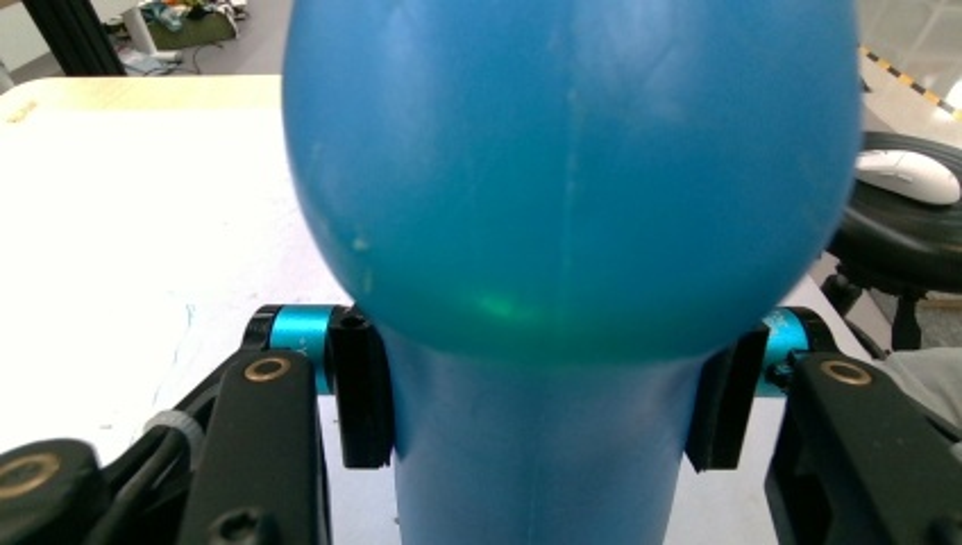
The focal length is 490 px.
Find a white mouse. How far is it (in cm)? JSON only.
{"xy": [906, 175], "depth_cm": 56.5}
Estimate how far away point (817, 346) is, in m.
0.08
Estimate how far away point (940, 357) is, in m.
0.34
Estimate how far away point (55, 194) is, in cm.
29.6
